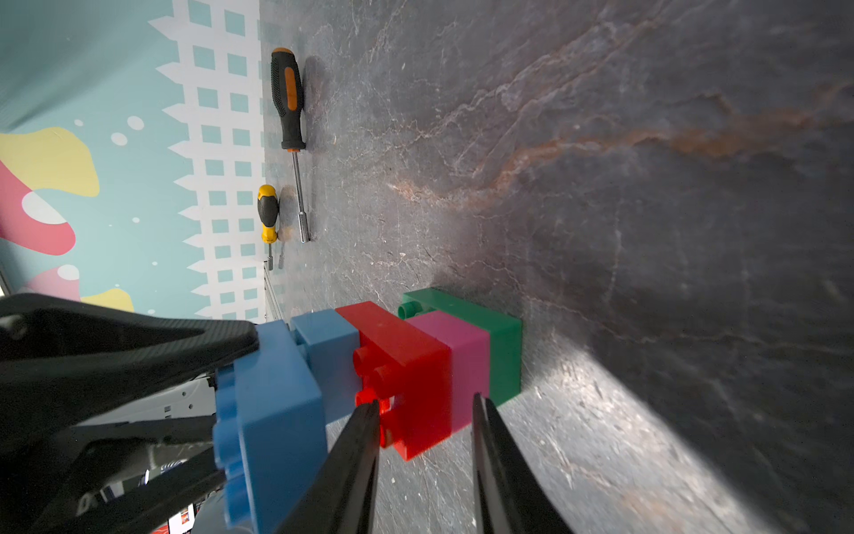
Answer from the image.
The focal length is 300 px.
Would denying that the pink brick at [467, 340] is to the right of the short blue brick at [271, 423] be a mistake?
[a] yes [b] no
a

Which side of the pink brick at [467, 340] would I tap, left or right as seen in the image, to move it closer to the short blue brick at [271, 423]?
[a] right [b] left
a

